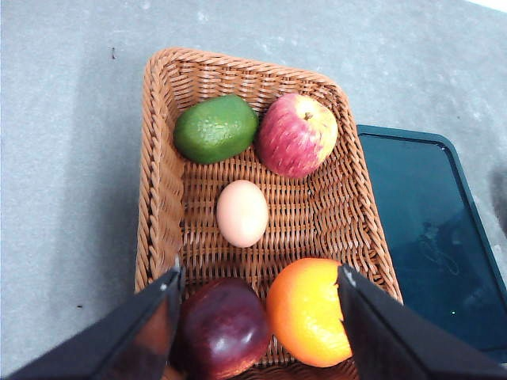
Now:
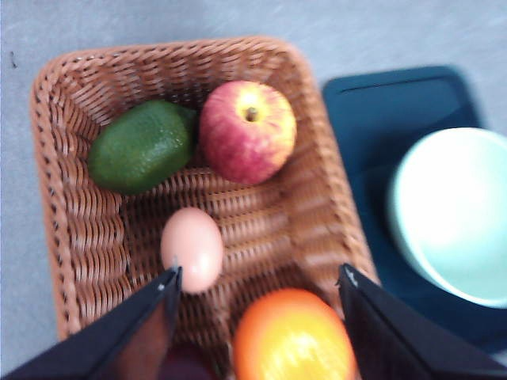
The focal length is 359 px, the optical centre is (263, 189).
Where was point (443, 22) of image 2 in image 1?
[437, 106]
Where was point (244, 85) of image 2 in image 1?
[303, 96]
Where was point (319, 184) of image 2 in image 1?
[348, 184]
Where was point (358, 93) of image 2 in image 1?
[373, 138]
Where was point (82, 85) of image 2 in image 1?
[180, 73]
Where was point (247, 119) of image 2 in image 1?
[305, 118]
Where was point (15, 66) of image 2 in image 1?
[114, 58]
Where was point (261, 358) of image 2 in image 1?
[299, 298]
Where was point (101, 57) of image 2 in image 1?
[201, 55]
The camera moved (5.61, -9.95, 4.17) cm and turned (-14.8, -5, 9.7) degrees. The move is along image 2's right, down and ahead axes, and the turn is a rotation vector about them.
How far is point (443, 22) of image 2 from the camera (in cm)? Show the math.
In image 1: (437, 106)
Lens distortion: small
Corrected for the turn = (437, 106) rotated by (14.8, 5, -9.7) degrees = (473, -45)
Disparity in y = -45 - 22 = -67 px
Pixels from centre = -45 - 189 = -234 px
Depth = (focal length * move down - pixels from centre * move ahead) / disparity = (359 * (-9.95) - (-234) * 4.17) / (-67) = (-3572.05 - (-975.78)) / (-67) = -2596.27 / (-67) = 38.8 cm
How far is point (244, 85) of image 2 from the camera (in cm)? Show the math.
In image 1: (303, 96)
Lens distortion: small
Corrected for the turn = (303, 96) rotated by (14.8, 5, -9.7) degrees = (315, -24)
Disparity in y = -24 - 85 = -109 px
Pixels from centre = -24 - 189 = -213 px
Depth = (focal length * move down - pixels from centre * move ahead) / disparity = (359 * (-9.95) - (-213) * 4.17) / (-109) = (-3572.05 - (-888.21)) / (-109) = -2683.84 / (-109) = 24.6 cm
